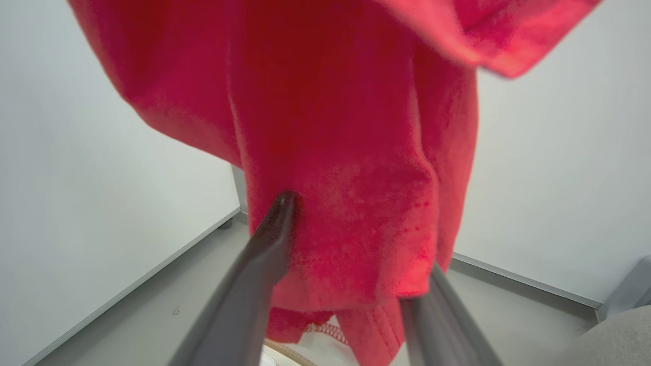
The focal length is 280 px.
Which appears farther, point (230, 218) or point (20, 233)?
point (230, 218)

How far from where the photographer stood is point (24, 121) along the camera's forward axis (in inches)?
14.82

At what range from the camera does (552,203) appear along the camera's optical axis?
55.4cm

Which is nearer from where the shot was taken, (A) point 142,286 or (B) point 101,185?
(B) point 101,185

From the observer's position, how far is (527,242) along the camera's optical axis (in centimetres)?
61.4

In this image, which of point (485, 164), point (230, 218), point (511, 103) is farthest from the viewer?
point (230, 218)

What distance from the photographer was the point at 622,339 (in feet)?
1.051

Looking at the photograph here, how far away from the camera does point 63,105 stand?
1.350ft

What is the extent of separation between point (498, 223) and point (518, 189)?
94 millimetres

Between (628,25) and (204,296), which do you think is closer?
(628,25)

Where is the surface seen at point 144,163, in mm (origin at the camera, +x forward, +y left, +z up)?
(557, 367, 40)

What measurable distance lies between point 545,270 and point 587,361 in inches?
12.39

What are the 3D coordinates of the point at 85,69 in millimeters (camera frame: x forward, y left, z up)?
(423, 383, 181)

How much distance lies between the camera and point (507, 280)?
0.739 metres

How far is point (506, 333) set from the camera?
2.031 feet

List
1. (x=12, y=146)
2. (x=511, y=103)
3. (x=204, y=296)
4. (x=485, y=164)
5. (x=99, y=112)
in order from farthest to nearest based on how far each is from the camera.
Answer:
(x=204, y=296) > (x=485, y=164) > (x=511, y=103) > (x=99, y=112) > (x=12, y=146)

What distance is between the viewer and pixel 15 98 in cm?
36.0

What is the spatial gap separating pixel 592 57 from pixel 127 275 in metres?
0.971

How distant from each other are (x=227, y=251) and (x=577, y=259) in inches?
33.45

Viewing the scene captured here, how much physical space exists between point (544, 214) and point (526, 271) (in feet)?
0.529

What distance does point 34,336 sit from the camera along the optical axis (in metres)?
0.466

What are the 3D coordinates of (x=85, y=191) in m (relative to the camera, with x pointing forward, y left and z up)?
(0.477, 0.423, -0.015)

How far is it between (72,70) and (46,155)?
137 mm
